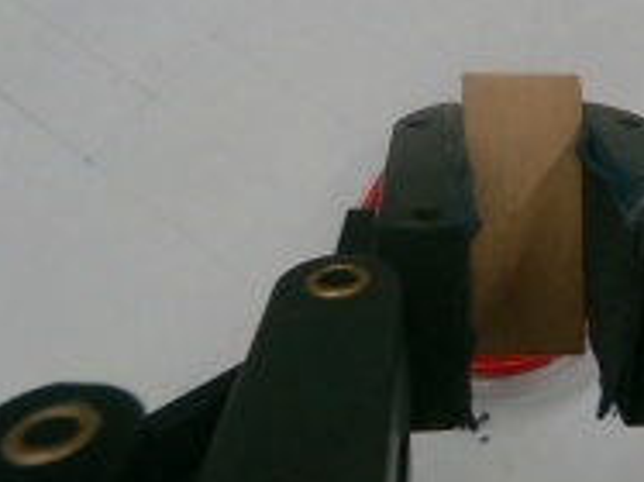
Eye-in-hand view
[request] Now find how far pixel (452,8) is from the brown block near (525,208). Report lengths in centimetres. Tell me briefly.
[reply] Just about 17.5 centimeters.
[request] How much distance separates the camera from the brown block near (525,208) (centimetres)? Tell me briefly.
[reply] Roughly 9.5 centimeters from the viewpoint.
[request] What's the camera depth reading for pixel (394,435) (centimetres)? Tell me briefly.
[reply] 6.1 centimeters from the camera.
